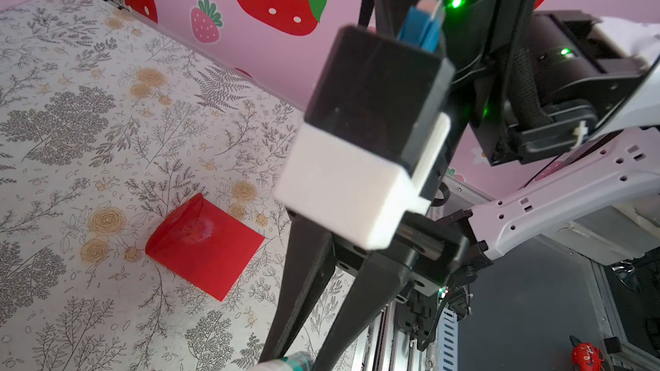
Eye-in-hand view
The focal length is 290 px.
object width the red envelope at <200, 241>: 0.12 metres
